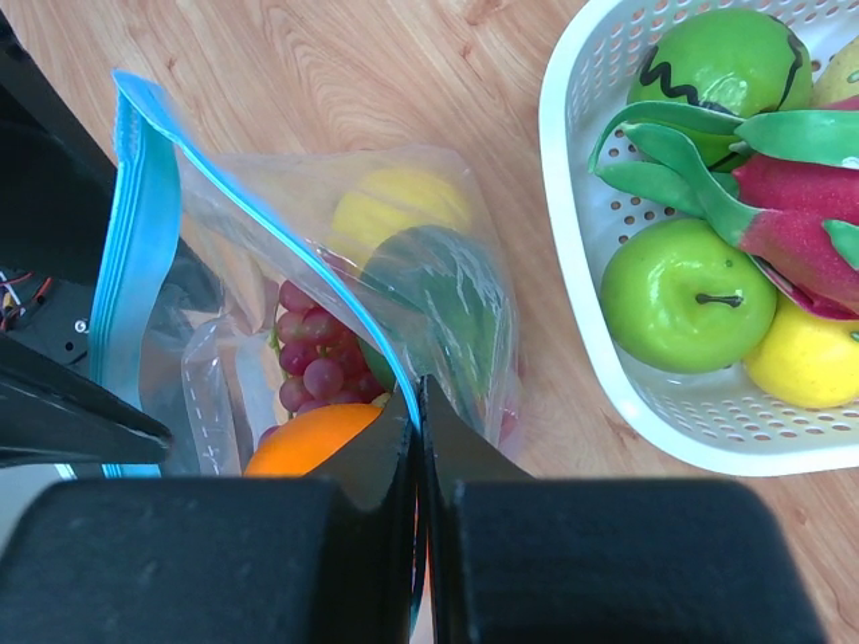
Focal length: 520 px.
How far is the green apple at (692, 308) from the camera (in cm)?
24.4
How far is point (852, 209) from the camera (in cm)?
17.9
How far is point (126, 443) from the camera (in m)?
0.118
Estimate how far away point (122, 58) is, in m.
0.370
